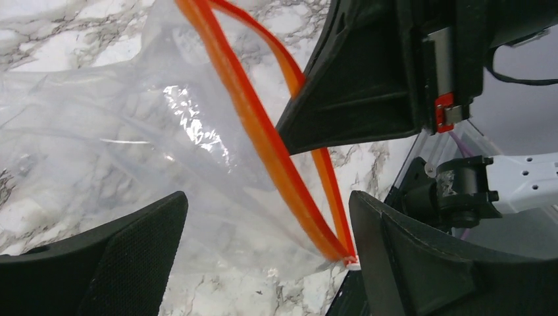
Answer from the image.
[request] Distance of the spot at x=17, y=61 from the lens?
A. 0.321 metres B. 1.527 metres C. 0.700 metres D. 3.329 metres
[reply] A.
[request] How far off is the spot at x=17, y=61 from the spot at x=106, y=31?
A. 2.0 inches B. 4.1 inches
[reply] B.
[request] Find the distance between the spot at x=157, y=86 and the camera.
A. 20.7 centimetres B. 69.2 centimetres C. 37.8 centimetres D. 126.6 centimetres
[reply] C.
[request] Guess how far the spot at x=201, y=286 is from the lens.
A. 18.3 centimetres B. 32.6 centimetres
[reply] B.
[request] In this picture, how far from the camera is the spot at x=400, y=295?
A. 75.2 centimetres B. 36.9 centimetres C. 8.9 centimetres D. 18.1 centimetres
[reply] C.
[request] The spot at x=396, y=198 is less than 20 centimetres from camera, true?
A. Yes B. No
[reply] B.
